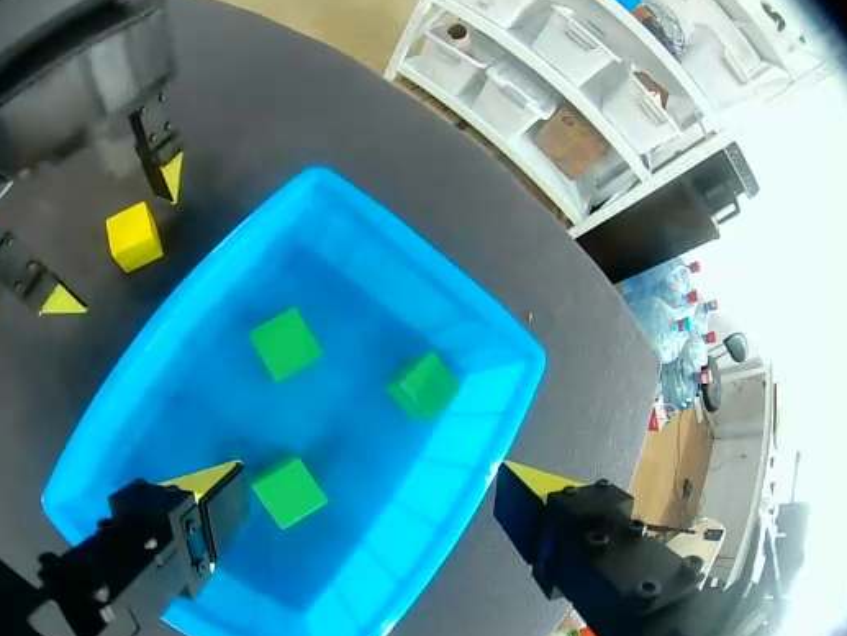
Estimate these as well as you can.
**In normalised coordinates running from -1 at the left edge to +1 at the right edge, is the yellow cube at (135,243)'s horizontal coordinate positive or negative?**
negative

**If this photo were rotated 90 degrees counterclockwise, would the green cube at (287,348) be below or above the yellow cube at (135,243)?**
above

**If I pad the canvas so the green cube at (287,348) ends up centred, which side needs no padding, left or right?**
right

